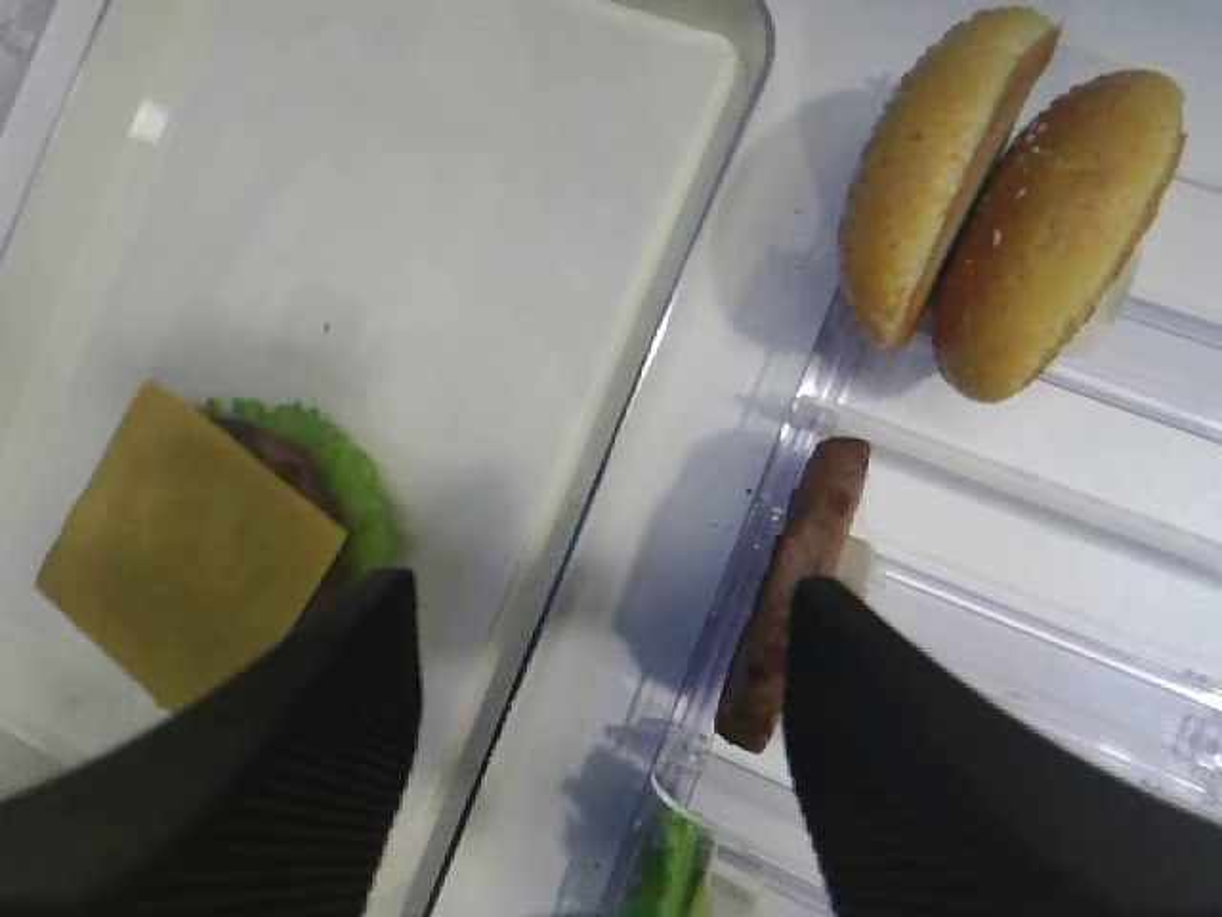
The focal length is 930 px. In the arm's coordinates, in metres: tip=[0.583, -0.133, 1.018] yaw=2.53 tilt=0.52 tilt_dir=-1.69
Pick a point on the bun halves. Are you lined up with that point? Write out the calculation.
Bun halves: at (1011, 190)
Where the gripper would land: (765, 547)
Gap right in the image ~ 0.068 m
Gap up in the image ~ 0.094 m
Image right, in the arm's axes = (cos(yaw), sin(yaw)) = (cos(2.53), sin(2.53)) = (-0.819, 0.574)
Image up, in the arm's axes = (-sin(yaw), cos(yaw)) = (-0.574, -0.819)
Move = gap right * image right + gap up * image up = 0.068 * (-0.819, 0.574) + 0.094 * (-0.574, -0.819) = (-0.110, -0.038) m
New position = tip + move = (0.583, -0.133) + (-0.110, -0.038) = (0.473, -0.171) m
Length of the move = sqrt((-0.110)**2 + (-0.038)**2) = 0.116 m
Lined up (within 0.02 m)? 0.116 >= 0.02, so no
